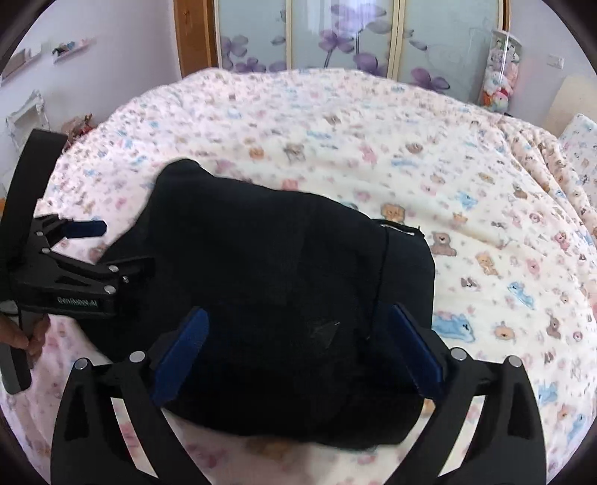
depth to point [136, 324] = 6 inches.
distance from camera to point [373, 72] = 54 inches.
lens-to-point [388, 399] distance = 4 inches.
